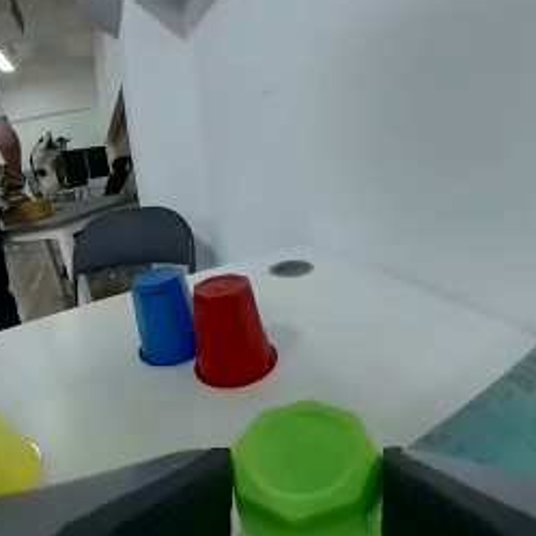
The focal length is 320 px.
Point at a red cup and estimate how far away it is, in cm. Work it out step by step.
Pixel: (237, 351)
Opposite edges: (196, 330), (263, 330)
Apparent size = 263 - 196 = 67 px
Real size: about 5.3 cm
Distance from the camera = focal length * real size / apparent size = 320 * 5.3 / 67 = 25.3 cm
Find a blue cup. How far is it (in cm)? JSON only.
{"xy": [160, 291], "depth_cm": 26.7}
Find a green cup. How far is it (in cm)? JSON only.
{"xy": [308, 468], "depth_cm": 9.1}
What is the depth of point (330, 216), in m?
0.529
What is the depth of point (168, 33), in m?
0.863
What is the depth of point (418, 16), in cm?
28.5
